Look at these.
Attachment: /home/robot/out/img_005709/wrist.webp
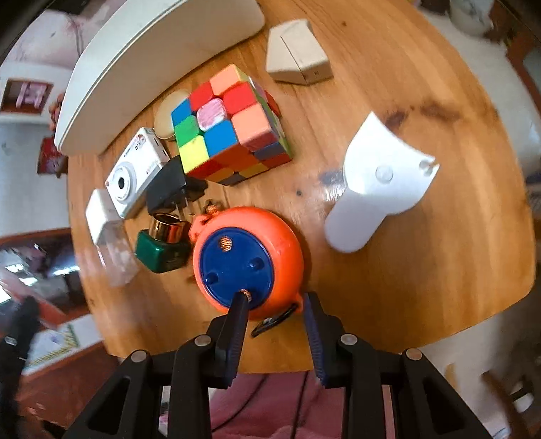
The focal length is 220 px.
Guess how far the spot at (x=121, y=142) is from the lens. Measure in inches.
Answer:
About 9.7in
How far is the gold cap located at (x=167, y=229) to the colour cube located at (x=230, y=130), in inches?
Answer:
About 4.1in
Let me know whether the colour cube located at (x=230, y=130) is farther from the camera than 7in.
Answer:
No
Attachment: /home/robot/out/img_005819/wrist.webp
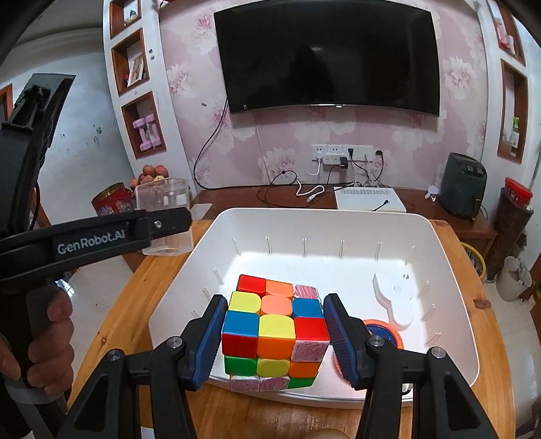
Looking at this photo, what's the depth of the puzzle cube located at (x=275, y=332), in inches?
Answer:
About 3.5in
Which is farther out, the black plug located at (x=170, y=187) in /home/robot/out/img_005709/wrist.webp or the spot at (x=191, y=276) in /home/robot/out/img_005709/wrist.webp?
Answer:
The spot at (x=191, y=276) in /home/robot/out/img_005709/wrist.webp
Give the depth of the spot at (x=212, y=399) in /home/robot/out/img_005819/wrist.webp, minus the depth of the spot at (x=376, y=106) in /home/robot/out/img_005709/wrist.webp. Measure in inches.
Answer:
1.2in
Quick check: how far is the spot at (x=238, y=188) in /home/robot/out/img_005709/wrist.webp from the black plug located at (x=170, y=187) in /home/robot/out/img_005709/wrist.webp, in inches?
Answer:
About 2.4in
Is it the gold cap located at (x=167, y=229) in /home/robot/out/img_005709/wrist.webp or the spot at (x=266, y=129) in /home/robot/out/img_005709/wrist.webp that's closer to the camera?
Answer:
The spot at (x=266, y=129) in /home/robot/out/img_005709/wrist.webp
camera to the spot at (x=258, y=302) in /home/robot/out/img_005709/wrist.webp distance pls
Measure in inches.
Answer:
About 5.6in
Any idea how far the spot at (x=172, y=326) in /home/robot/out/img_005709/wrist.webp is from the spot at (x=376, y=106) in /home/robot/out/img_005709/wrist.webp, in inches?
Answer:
About 12.4in
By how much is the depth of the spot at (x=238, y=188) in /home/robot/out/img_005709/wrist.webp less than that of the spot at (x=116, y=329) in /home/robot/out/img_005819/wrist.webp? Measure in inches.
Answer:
3.0in
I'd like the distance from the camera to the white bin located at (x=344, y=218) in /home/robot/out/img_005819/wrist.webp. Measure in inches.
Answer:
About 12.0in
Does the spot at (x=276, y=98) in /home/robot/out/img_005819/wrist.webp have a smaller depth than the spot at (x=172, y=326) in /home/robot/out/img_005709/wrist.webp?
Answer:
No
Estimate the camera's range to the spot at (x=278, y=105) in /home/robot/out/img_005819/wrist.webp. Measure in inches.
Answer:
About 39.3in
